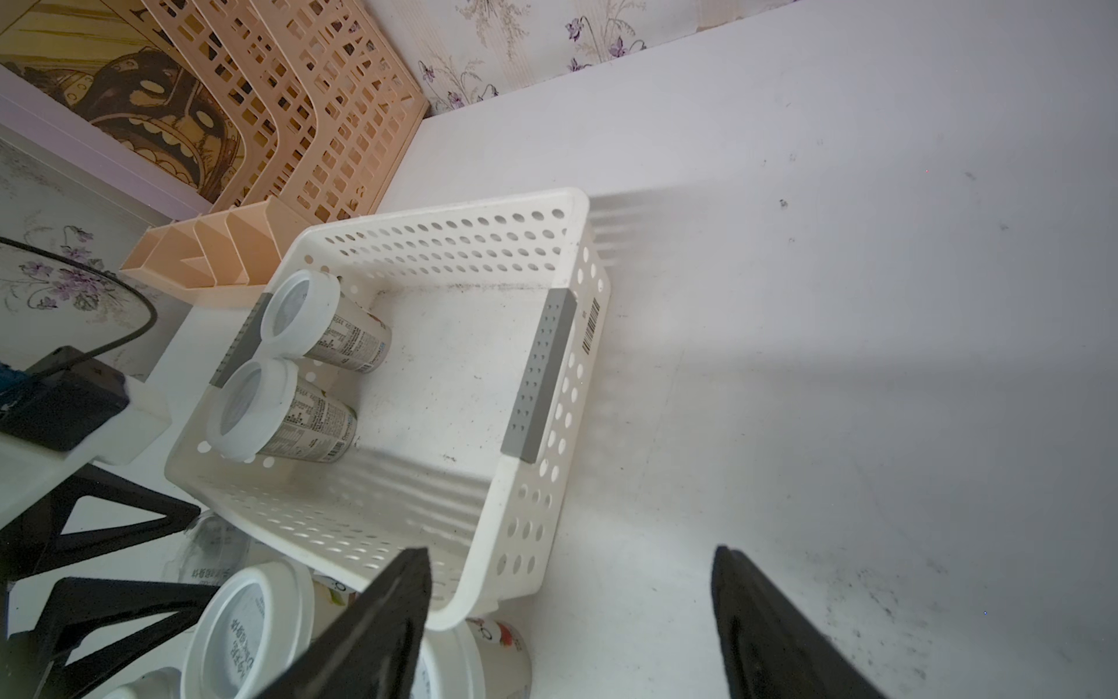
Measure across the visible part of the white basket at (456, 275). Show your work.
True span ≈ 22.0 cm
Edges: (327, 574), (522, 196)
Apparent span = √((522 - 327)² + (574 - 196)²) = 425 px
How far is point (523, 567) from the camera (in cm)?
19.2
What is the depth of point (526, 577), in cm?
19.8
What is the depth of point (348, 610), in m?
0.072
